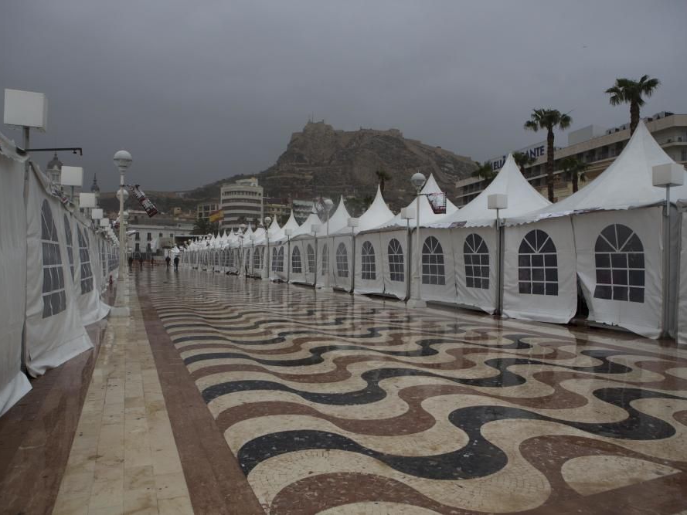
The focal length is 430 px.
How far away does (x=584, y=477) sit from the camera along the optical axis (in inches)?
88.6

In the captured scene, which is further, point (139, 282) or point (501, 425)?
point (139, 282)

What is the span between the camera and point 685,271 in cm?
616

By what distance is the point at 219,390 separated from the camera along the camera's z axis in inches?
145

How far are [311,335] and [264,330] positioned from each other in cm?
84

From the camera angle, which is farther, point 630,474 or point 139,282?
point 139,282

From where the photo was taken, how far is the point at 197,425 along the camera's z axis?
9.49 feet

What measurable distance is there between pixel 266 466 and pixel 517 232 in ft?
26.0

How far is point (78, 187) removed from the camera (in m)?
9.15

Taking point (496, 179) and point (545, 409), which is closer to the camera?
point (545, 409)

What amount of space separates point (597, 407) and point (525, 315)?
548 cm

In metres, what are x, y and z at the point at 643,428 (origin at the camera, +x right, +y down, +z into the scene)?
(2.04, 1.17, 2.94)

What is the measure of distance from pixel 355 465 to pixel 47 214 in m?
4.61

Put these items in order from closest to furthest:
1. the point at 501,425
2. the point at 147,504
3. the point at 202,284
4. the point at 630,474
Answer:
1. the point at 147,504
2. the point at 630,474
3. the point at 501,425
4. the point at 202,284

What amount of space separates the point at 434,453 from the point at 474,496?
1.55 ft

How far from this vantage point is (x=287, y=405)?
3.30 m

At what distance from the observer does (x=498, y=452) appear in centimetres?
253

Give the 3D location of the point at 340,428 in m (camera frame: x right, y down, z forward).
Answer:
(-0.02, 1.13, 2.85)

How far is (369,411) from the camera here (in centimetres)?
319

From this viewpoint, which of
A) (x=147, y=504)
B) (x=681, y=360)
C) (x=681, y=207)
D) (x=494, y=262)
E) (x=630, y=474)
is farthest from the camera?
(x=494, y=262)

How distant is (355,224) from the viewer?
14662mm

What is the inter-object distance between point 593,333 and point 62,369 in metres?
7.29

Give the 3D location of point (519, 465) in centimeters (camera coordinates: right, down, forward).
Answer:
(97, 114, 238)
